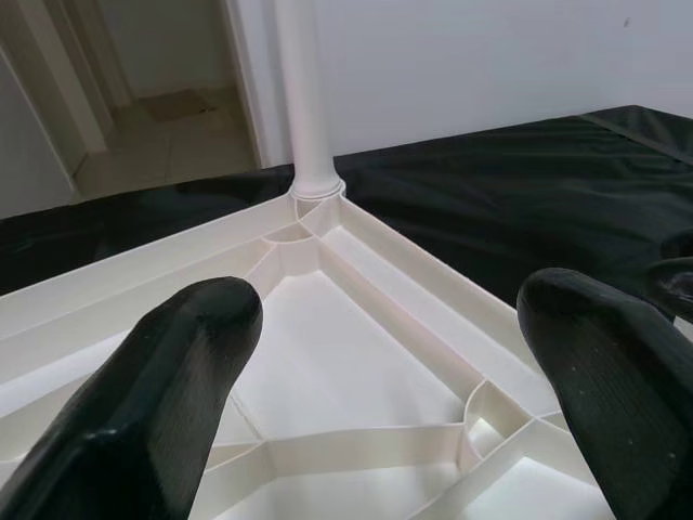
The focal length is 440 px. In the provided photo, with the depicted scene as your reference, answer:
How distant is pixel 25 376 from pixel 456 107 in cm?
50.5

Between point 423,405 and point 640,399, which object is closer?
point 640,399

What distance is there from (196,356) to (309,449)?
0.561 feet

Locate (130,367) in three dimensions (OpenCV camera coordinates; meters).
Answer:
(-0.031, 0.016, 0.062)

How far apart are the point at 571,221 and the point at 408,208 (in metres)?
0.141

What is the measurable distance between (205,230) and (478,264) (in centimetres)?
22.2

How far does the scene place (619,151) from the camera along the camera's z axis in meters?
0.498

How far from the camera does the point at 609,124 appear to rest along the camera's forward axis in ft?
1.873

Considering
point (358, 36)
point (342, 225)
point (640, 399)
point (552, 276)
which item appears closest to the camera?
point (640, 399)

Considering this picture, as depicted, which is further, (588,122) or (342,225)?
(588,122)

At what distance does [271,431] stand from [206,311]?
0.173 m

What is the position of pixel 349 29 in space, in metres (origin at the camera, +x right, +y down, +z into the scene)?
(-0.001, -0.242, 0.475)

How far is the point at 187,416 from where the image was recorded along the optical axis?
0.068m

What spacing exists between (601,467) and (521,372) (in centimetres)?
17.5

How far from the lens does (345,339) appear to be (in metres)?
0.289

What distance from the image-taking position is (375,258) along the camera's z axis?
0.341 metres

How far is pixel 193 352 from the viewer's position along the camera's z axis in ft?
0.229

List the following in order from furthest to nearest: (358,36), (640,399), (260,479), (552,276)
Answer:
(358,36) > (260,479) > (552,276) > (640,399)

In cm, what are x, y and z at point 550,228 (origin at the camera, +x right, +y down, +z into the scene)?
(16.7, -2.3, 36.7)

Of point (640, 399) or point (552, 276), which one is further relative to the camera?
point (552, 276)

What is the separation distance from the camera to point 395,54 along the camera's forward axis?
50.0 cm

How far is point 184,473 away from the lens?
0.068 meters

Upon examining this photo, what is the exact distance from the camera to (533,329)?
0.096 meters
